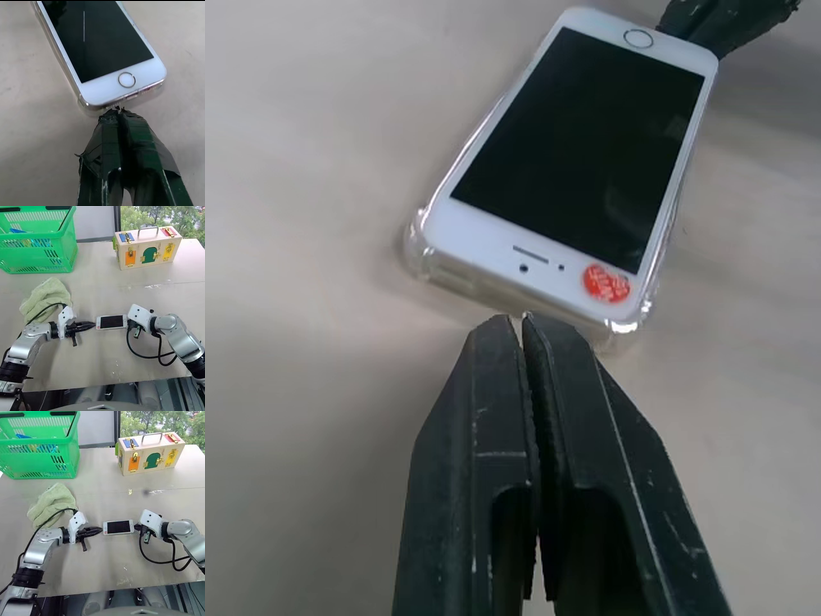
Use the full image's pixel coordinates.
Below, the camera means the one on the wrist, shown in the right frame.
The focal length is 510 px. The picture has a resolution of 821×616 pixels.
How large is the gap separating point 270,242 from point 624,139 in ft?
0.33

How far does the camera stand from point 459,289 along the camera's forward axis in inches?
4.76

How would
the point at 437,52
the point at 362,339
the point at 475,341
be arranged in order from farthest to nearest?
the point at 437,52 → the point at 362,339 → the point at 475,341

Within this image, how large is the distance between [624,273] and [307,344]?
0.07m

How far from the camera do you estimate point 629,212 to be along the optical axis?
0.439 ft

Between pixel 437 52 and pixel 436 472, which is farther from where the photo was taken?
pixel 437 52

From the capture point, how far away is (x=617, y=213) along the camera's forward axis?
0.13m

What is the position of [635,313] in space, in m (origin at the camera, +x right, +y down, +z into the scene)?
(0.028, 0.001, 0.120)

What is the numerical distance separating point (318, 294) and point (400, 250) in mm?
23

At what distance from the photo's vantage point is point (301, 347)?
4.08 inches

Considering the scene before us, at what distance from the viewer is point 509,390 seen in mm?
69

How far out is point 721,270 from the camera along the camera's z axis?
0.14 metres

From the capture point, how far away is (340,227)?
0.12 m

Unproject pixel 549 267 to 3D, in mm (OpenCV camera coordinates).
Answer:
(8, -10, 120)

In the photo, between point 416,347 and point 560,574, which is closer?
point 560,574

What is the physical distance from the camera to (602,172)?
139 mm

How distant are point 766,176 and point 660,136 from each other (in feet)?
0.13
